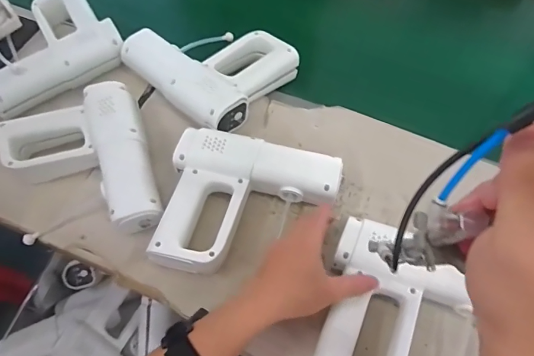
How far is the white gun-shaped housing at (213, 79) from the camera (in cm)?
63.5
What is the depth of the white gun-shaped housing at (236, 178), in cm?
51.5
